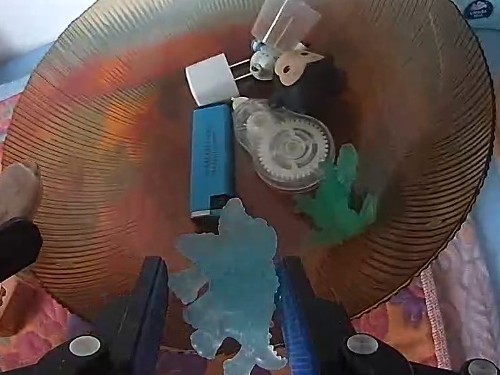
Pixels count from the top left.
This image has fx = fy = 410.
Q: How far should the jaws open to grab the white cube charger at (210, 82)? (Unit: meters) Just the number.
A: 0.030
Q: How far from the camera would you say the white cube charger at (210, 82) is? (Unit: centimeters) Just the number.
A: 26.0
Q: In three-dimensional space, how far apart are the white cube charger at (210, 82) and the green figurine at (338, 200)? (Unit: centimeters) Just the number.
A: 11.6
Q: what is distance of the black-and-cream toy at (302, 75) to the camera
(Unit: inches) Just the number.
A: 8.9
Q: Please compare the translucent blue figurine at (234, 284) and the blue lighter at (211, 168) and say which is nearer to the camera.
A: translucent blue figurine
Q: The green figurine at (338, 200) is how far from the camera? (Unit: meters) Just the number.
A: 0.195
